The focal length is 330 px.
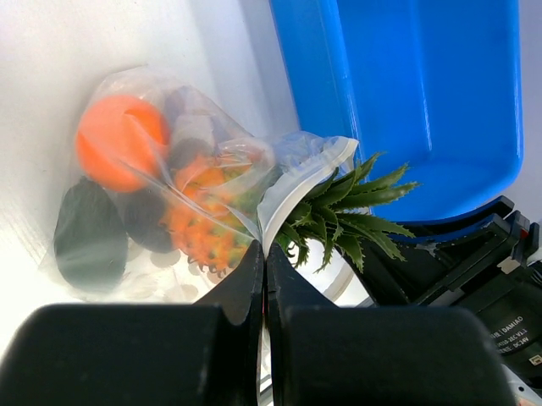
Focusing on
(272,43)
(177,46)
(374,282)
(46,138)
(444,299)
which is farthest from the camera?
(272,43)

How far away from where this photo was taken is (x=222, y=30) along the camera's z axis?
0.36m

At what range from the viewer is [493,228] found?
0.19m

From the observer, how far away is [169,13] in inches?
13.00

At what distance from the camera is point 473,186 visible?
1.481ft

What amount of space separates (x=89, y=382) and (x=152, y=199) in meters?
0.30

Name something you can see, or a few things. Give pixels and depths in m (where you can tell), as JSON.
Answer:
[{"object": "bumpy orange pineapple", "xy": [203, 227]}, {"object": "orange ball", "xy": [120, 150], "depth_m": 0.310}]

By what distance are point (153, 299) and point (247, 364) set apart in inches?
12.78

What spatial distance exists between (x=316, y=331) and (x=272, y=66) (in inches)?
15.88

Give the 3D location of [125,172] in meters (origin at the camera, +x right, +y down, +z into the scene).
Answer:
(-0.139, -0.032, 0.311)

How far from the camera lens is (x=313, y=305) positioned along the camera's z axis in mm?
77

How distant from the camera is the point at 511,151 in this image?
1.497ft

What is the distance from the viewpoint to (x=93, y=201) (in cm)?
31.3

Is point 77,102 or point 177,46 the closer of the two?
point 77,102

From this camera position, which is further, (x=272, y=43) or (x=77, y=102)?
(x=272, y=43)

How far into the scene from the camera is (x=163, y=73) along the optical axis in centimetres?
33.5

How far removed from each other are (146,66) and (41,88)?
0.09 meters

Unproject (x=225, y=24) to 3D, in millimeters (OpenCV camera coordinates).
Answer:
(-51, -199, 359)
